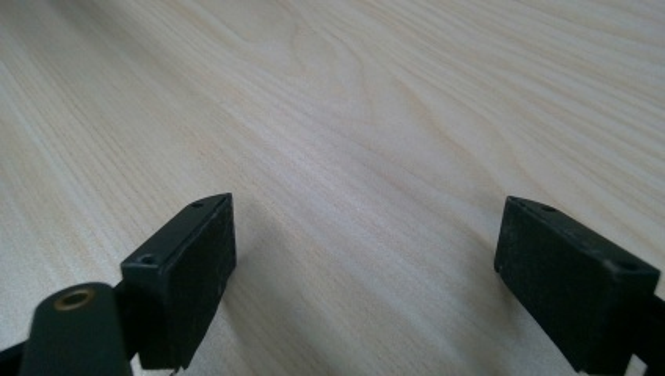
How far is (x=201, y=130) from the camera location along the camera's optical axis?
128 millimetres

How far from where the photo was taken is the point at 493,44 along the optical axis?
0.15 m

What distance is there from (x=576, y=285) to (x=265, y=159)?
0.10 m

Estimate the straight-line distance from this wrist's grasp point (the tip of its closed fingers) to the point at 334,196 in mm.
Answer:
9

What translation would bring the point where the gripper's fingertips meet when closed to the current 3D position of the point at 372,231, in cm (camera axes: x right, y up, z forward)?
(0.4, -0.7, -0.3)

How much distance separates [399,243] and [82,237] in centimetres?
10.0

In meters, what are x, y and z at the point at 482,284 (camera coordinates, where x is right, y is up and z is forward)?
(0.045, -0.029, 0.101)

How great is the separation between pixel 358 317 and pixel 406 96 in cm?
8.7

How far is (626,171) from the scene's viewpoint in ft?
0.39

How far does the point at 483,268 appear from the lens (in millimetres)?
103

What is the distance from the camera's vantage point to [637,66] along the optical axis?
0.14 meters

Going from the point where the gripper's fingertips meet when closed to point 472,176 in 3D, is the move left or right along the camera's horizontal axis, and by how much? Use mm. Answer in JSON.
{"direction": "right", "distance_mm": 40}

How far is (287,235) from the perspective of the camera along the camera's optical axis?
0.354ft

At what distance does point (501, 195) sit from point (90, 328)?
115 millimetres

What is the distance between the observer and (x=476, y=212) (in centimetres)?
11.2

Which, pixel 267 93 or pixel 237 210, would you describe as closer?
pixel 237 210

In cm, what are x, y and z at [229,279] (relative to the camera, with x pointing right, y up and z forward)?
(-3.0, -2.8, 10.2)

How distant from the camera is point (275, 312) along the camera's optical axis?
9.7 centimetres

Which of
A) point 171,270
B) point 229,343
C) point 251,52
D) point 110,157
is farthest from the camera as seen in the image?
point 251,52

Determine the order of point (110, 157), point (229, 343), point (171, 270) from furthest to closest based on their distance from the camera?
point (110, 157) > point (229, 343) > point (171, 270)

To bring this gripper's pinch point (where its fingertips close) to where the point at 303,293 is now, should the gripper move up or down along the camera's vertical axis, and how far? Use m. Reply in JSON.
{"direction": "down", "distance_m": 0.024}

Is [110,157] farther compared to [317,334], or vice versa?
[110,157]

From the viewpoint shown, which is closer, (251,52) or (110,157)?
(110,157)

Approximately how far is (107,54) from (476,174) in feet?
0.53

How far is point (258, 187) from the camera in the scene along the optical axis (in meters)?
0.12

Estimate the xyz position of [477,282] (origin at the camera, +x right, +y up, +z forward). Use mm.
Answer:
(43, -28, 101)

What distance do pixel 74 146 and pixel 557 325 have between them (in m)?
0.16
